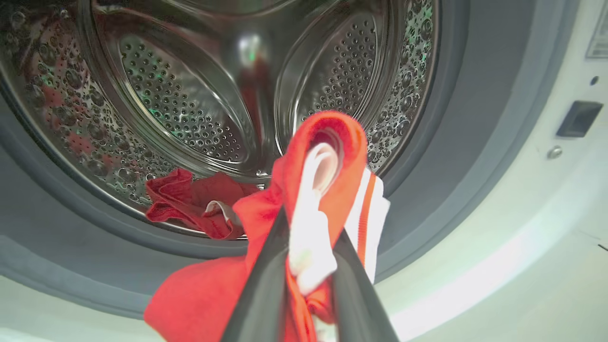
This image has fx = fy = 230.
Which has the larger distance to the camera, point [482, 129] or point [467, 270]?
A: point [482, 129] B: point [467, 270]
B: point [467, 270]
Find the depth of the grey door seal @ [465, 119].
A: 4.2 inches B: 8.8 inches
A: 4.2 inches
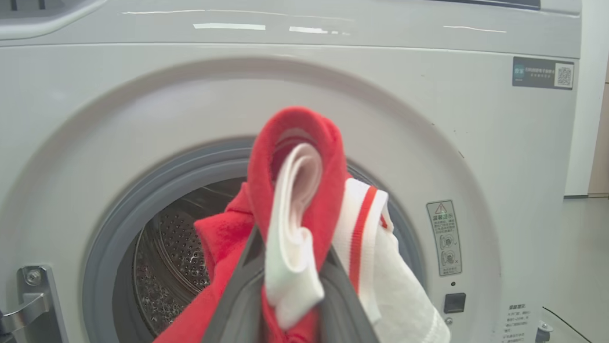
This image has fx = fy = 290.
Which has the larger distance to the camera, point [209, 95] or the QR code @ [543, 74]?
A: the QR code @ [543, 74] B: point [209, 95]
A: the QR code @ [543, 74]
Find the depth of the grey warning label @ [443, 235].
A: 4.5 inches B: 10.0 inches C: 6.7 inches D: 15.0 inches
B: 10.0 inches
